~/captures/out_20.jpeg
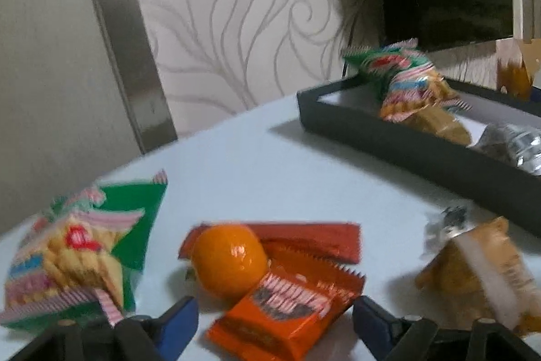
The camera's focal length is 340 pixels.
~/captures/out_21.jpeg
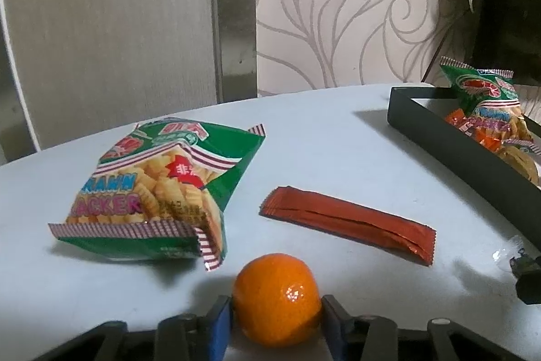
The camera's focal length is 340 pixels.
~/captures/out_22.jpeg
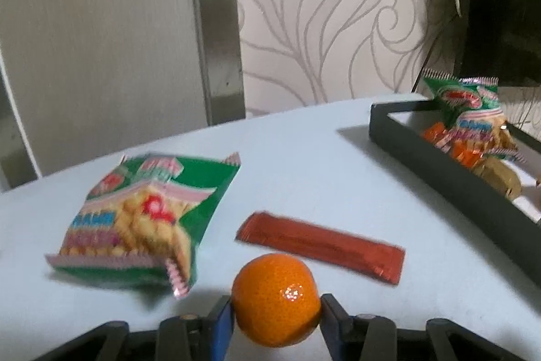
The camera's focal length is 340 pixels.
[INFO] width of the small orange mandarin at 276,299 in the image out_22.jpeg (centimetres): 3
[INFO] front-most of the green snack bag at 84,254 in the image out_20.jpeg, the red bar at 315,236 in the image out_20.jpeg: green snack bag
